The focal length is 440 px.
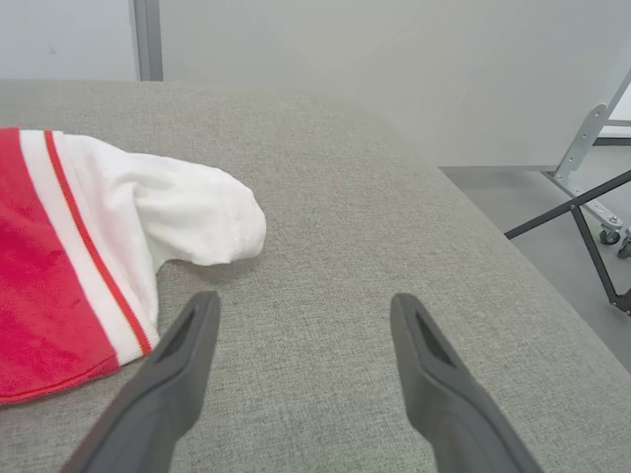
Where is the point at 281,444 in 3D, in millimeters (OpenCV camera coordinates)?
(-13, 78, 164)

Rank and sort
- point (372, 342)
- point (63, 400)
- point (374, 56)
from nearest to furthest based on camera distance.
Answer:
point (63, 400) → point (372, 342) → point (374, 56)

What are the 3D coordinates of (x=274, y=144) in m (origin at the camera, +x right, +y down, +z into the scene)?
(-0.032, -0.070, 0.330)

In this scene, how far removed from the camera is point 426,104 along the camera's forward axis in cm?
81.8

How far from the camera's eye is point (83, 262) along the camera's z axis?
17.3 centimetres

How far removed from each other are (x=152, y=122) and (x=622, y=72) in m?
0.997

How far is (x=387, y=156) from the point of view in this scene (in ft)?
1.199

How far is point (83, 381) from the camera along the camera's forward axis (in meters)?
0.158

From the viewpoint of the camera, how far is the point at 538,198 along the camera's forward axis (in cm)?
112.5

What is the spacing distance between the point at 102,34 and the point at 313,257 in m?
0.501

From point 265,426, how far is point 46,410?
0.080 meters

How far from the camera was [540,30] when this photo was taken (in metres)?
0.774

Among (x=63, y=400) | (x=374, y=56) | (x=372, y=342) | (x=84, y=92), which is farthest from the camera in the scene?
(x=374, y=56)

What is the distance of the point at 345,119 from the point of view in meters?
0.405

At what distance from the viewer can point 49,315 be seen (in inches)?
6.45

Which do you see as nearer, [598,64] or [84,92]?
[84,92]

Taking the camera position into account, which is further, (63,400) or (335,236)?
(335,236)

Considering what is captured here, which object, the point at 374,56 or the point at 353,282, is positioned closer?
the point at 353,282

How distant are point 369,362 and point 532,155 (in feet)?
3.204

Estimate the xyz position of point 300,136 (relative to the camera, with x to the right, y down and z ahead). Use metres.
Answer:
(-0.013, -0.082, 0.353)

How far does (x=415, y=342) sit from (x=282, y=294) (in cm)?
13.1

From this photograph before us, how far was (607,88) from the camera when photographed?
3.032 feet

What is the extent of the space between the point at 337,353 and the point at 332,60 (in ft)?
1.971
